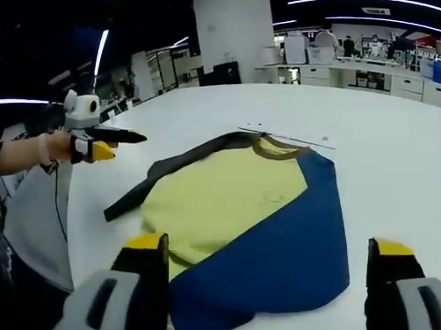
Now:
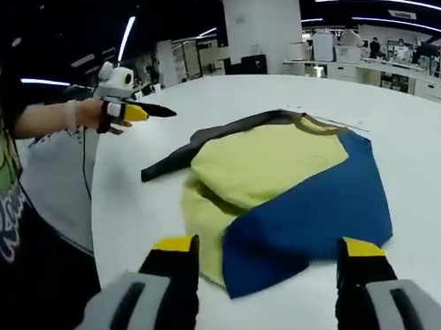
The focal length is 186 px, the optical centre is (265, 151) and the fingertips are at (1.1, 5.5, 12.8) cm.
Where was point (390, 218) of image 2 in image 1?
[348, 265]
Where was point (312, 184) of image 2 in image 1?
[265, 227]
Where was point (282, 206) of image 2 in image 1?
[231, 256]
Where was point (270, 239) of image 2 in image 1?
[215, 297]
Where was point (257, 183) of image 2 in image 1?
[205, 231]
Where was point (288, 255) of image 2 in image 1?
[234, 314]
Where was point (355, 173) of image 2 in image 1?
[314, 207]
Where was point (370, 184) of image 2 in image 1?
[328, 222]
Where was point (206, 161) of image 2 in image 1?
[154, 206]
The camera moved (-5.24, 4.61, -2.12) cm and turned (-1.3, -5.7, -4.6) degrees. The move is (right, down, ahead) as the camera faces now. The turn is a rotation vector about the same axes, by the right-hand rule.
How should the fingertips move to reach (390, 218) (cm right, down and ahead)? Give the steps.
Same point in image 1: (348, 265)
Lens distortion: too large to triangulate
Depth by eye ≈ 17.2 cm
Right of the camera ≈ 14.8 cm
Down from the camera ≈ 8.0 cm
Offset = (right, down, depth) - fingertips = (14.8, 8.0, 17.2) - (1.1, 5.5, 12.8) = (13.7, 2.5, 4.4) cm
Between the fingers? no
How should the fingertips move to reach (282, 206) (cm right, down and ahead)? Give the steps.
Same point in image 1: (231, 256)
Lens distortion: too large to triangulate
Depth by eye ≈ 17.2 cm
Right of the camera ≈ 1.6 cm
Down from the camera ≈ 5.3 cm
Offset = (right, down, depth) - fingertips = (1.6, 5.3, 17.2) - (1.1, 5.5, 12.8) = (0.5, -0.2, 4.4) cm
Between the fingers? no
